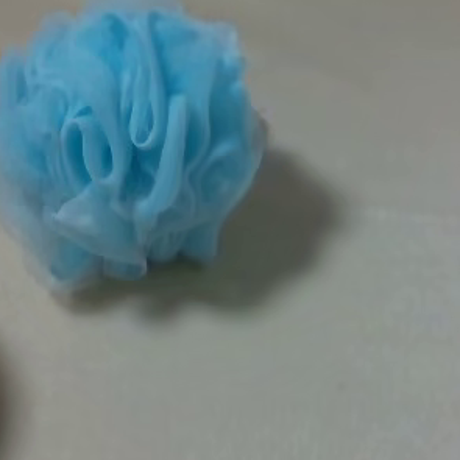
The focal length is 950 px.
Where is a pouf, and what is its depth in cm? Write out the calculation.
Position in the image: (128, 139)
Edge pixels: (88, 6), (153, 263)
Apparent span = √((153 − 88)² + (263 − 6)²) = 265 px
Actual span ≈ 12.9 cm
Depth = focal length × actual span ÷ apparent span = 950 × 12.9 ÷ 265 = 46.2 cm
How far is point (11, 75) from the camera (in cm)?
45.6
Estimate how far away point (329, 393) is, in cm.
45.0
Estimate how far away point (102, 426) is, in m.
0.434
